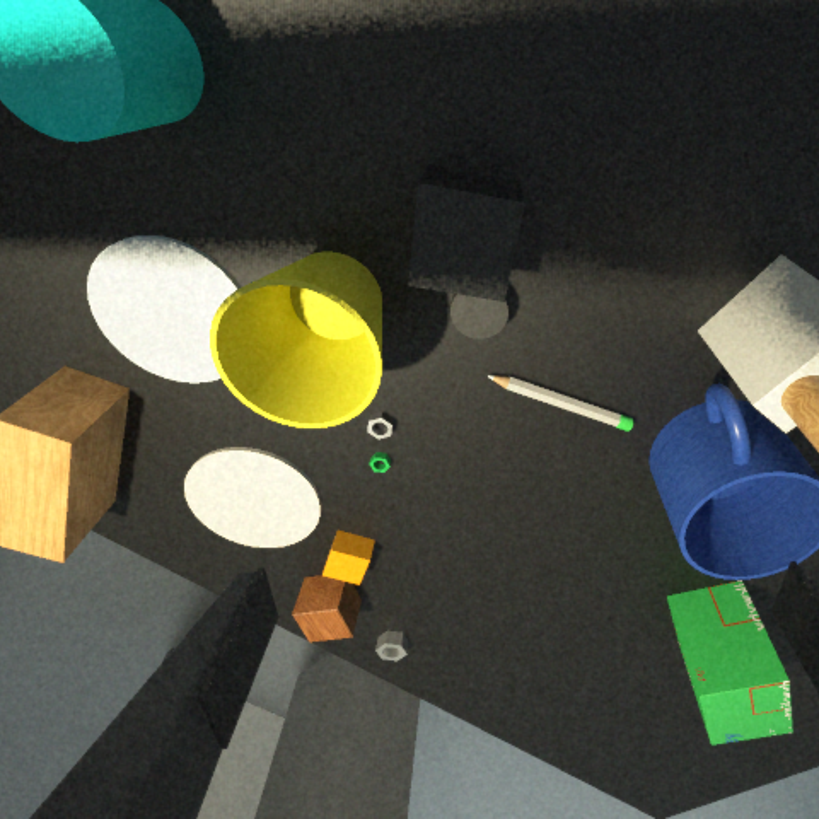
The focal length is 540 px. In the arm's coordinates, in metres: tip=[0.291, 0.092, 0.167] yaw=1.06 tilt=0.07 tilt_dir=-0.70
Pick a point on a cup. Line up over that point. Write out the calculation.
Cup: at (302, 342)
Where the gripper would land: (505, 272)
Gap right in the picture ≈ -0.119 m
Gap up in the picture ≈ -0.054 m
Picture right, in the arm's axes = (cos(yaw), sin(yaw)) = (cos(1.06), sin(1.06)) = (0.489, 0.872)
Picture up, in the arm's axes = (-sin(yaw), cos(yaw)) = (-0.872, 0.489)
Move = gap right × picture right + gap up × picture up = -0.119 × (0.489, 0.872) + (-0.054) × (-0.872, 0.489) = (-0.011, -0.130) m
Target = tip + move = (0.291, 0.092) + (-0.011, -0.130) = (0.280, -0.038) m
Distance to move = √((-0.011)² + (-0.130)²) = 0.130 m
Lined up already (within 0.02 m)? 0.130 ≥ 0.02, so no
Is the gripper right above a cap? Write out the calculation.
Cap: at (478, 316)
Where the gripper would land: (505, 272)
Gap right in the picture ≈ -0.013 m
Gap up in the picture ≈ -0.037 m
Picture right, in the arm's axes = (cos(yaw), sin(yaw)) = (cos(1.06), sin(1.06)) = (0.489, 0.872)
Picture up, in the arm's axes = (-sin(yaw), cos(yaw)) = (-0.872, 0.489)
Move = gap right × picture right + gap up × picture up = -0.013 × (0.489, 0.872) + (-0.037) × (-0.872, 0.489) = (0.026, -0.029) m
Target = tip + move = (0.291, 0.092) + (0.026, -0.029) = (0.317, 0.063) m
Distance to move = √(0.026² + (-0.029)²) = 0.039 m
Lined up (within 0.02 m)? 0.039 ≥ 0.02, so no
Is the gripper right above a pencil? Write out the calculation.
Pencil: at (563, 401)
Where the gripper would land: (505, 272)
Gap right in the picture ≈ 0.041 m
Gap up in the picture ≈ -0.101 m
Picture right, in the arm's axes = (cos(yaw), sin(yaw)) = (cos(1.06), sin(1.06)) = (0.489, 0.872)
Picture up, in the arm's axes = (-sin(yaw), cos(yaw)) = (-0.872, 0.489)
Move = gap right × picture right + gap up × picture up = 0.041 × (0.489, 0.872) + (-0.101) × (-0.872, 0.489) = (0.108, -0.014) m
Target = tip + move = (0.291, 0.092) + (0.108, -0.014) = (0.399, 0.078) m
Distance to move = √(0.108² + (-0.014)²) = 0.109 m
Lined up (within 0.02 m)? 0.109 ≥ 0.02, so no
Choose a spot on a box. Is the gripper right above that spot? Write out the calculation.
Box: at (792, 336)
Where the gripper would land: (505, 272)
Gap right in the picture ≈ 0.142 m
Gap up in the picture ≈ -0.027 m
Picture right, in the arm's axes = (cos(yaw), sin(yaw)) = (cos(1.06), sin(1.06)) = (0.489, 0.872)
Picture up, in the arm's axes = (-sin(yaw), cos(yaw)) = (-0.872, 0.489)
Move = gap right × picture right + gap up × picture up = 0.142 × (0.489, 0.872) + (-0.027) × (-0.872, 0.489) = (0.093, 0.111) m
Target = tip + move = (0.291, 0.092) + (0.093, 0.111) = (0.384, 0.203) m
Distance to move = √(0.093² + 0.111²) = 0.145 m
Lined up (within 0.02 m)? 0.145 ≥ 0.02, so no
